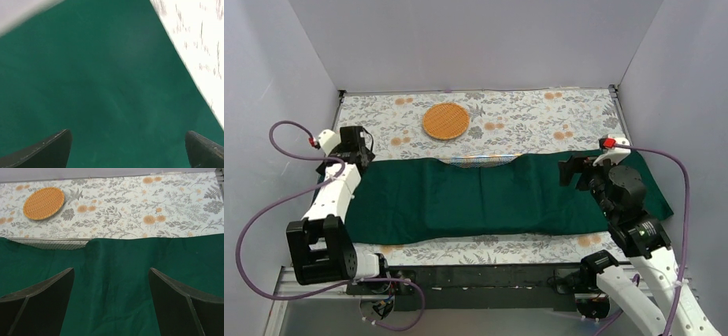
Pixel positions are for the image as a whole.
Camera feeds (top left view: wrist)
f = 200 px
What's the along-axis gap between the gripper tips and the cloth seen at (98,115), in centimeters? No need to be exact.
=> 7cm
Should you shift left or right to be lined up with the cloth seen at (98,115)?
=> left
